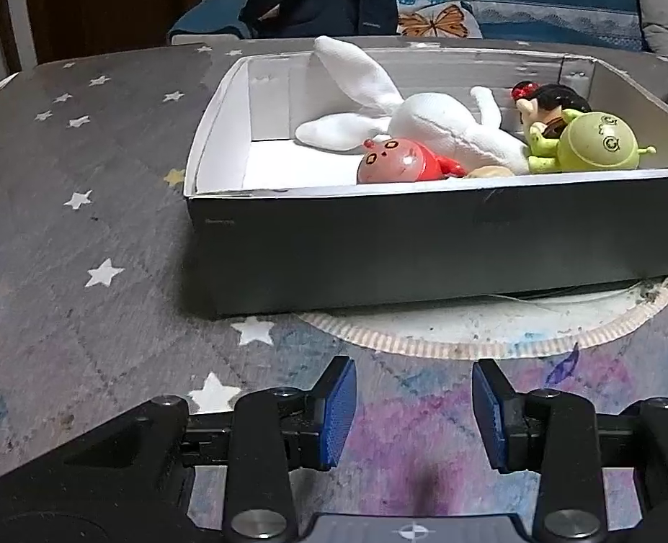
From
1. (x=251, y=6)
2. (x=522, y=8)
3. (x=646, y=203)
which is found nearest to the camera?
(x=646, y=203)

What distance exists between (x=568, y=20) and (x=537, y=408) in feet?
6.513

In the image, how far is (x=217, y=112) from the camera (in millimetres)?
285

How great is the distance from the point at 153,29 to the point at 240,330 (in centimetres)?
237.5

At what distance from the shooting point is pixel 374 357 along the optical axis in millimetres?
242

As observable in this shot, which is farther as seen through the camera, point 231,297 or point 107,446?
point 231,297

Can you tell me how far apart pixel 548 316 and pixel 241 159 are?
0.219m

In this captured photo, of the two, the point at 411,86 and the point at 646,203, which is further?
the point at 411,86

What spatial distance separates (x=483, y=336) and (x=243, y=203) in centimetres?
12.5

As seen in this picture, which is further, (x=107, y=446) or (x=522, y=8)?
(x=522, y=8)

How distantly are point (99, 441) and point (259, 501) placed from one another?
0.032 m

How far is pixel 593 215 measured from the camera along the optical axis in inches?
9.02

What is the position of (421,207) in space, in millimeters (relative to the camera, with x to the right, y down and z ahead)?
(36, -27, 220)

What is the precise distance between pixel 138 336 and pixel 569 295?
0.734ft

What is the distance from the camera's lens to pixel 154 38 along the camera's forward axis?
2.216 meters

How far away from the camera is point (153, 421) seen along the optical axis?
3.58 inches

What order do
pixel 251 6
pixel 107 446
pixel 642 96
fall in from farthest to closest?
1. pixel 251 6
2. pixel 642 96
3. pixel 107 446

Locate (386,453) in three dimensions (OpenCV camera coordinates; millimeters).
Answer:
(19, 72, 203)

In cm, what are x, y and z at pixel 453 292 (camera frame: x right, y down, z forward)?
(5.8, 1.0, 25.7)

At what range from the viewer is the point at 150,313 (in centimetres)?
26.9

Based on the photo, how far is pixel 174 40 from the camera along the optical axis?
1.223 m

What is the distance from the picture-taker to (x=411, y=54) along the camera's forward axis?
1.187 ft

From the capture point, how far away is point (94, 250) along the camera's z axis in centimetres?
31.4
